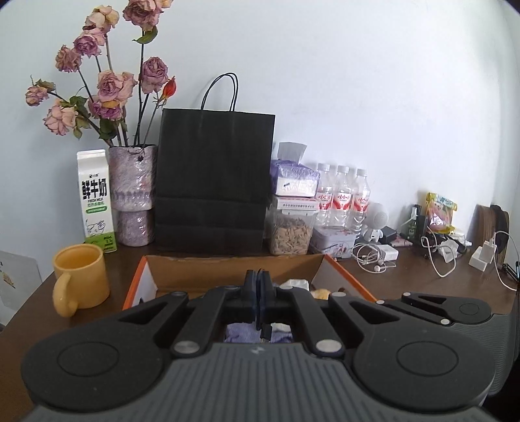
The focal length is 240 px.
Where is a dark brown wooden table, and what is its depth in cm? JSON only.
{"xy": [406, 279], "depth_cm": 49.7}
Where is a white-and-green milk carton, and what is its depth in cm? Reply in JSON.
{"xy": [95, 200], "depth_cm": 43.6}
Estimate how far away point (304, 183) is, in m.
0.53
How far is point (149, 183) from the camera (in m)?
0.51
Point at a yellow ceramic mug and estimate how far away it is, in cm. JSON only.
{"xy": [80, 278], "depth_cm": 28.4}
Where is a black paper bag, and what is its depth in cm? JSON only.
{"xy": [213, 182], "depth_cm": 52.3}
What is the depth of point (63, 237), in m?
0.60
